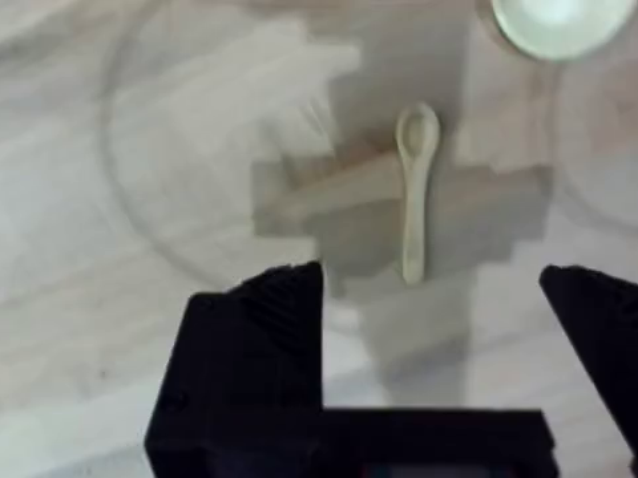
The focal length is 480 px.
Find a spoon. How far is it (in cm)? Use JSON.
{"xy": [418, 126], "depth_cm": 28.8}
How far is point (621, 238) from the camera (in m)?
0.314
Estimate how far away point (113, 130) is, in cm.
28.8
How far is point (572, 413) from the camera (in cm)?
36.1
